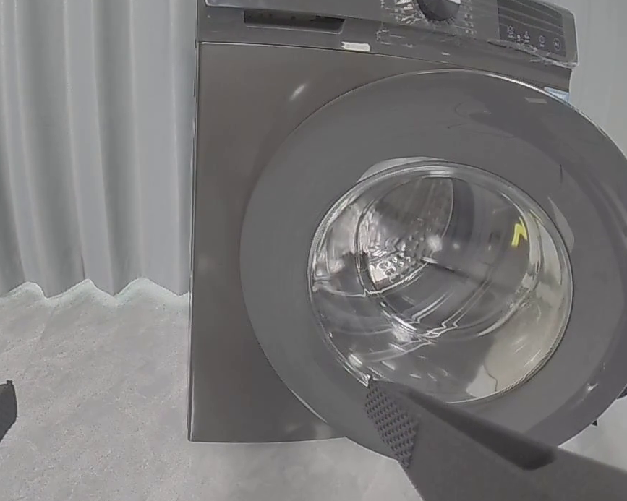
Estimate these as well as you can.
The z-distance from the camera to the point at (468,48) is 47.2cm.
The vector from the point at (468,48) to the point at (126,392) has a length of 90.0cm.
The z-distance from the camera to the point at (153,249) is 100.6cm.
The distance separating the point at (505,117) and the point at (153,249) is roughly 89.4cm.
